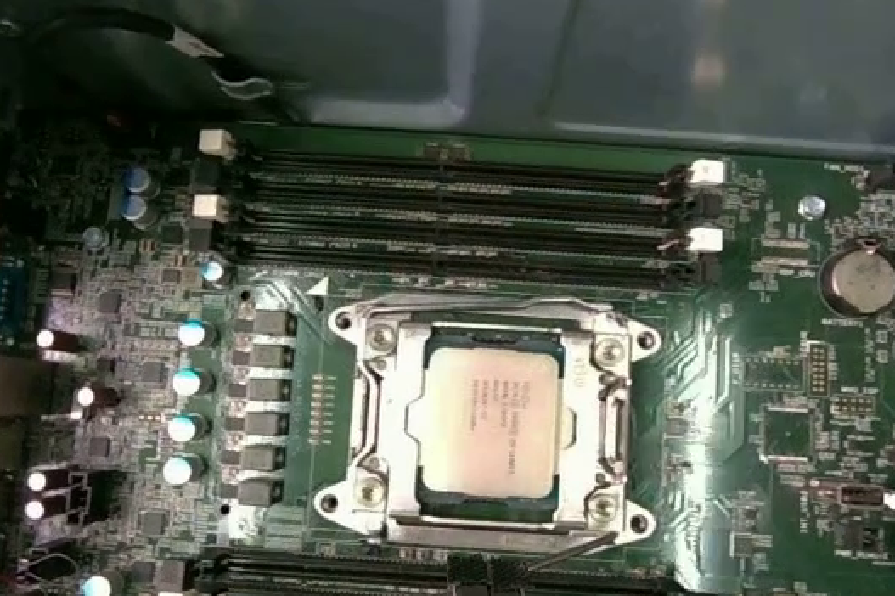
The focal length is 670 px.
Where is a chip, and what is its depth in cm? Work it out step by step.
Location: (489, 423)
Edges: (489, 348), (489, 496)
Span in the image = 496 − 348 = 148 px
Actual span ≈ 4.3 cm
Depth = focal length × actual span / span in the image = 670 × 4.3 / 148 = 19.5 cm
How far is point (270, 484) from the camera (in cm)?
19.9
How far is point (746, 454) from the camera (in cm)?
20.6
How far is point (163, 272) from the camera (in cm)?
21.2
